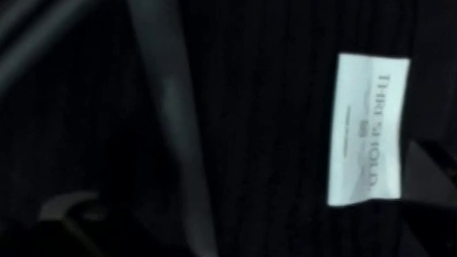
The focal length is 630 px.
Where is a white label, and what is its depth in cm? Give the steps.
Location: (370, 86)
Endpoints: (363, 200), (372, 56)
Apparent size = sqrt((372 - 363)^2 + (200 - 56)^2) = 144 px
Real size ≈ 3.9 cm
Depth = focal length * real size / apparent size = 630 * 3.9 / 144 = 17.1 cm
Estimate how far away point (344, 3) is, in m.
0.165
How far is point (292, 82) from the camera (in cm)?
16.2
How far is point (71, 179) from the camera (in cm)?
16.4
